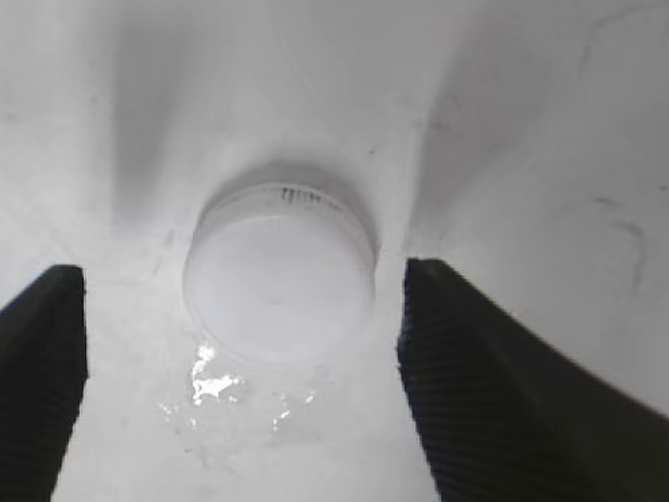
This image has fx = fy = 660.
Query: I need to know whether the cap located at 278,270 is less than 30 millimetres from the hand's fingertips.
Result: Yes
